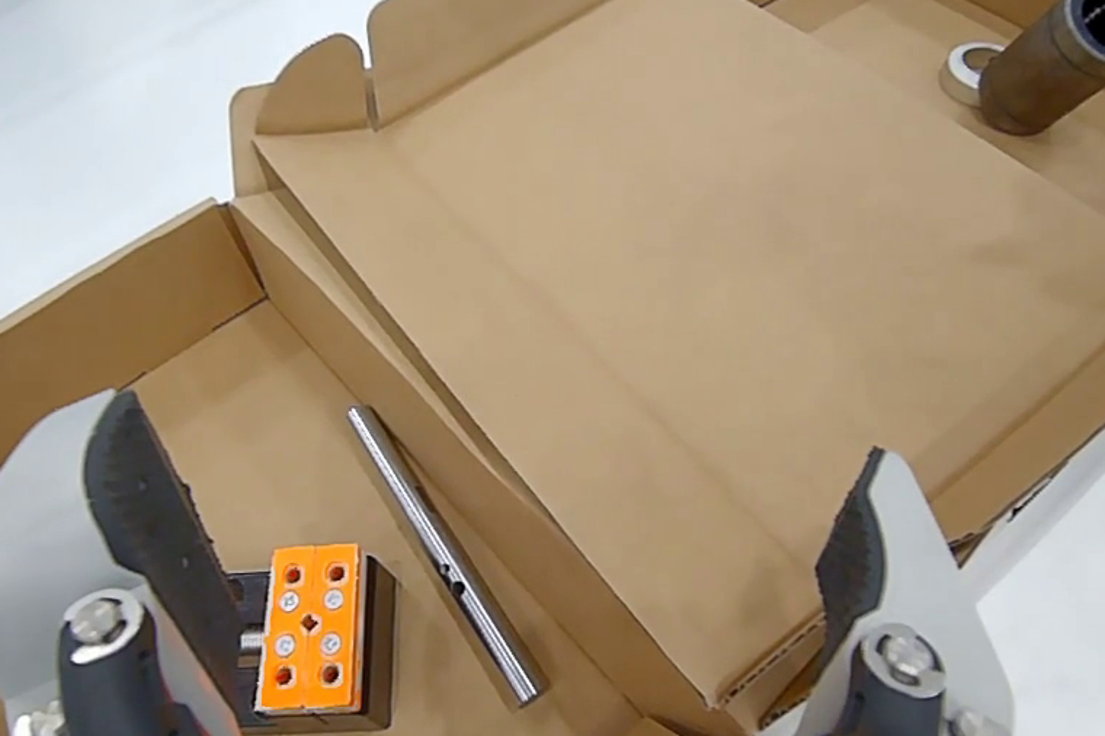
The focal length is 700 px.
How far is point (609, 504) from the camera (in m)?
0.23
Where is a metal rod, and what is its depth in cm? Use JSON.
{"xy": [474, 598], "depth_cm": 27.6}
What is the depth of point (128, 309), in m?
0.33
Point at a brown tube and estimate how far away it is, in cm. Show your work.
Pixel: (1101, 28)
Endpoints: (1031, 24), (1092, 93)
Span in the image = √((1092 - 1031)² + (93 - 24)²) = 92 px
Actual span ≈ 4.8 cm
Distance = focal length × actual span / span in the image = 700 × 4.8 / 92 = 36.5 cm
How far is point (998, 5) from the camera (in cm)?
45.4
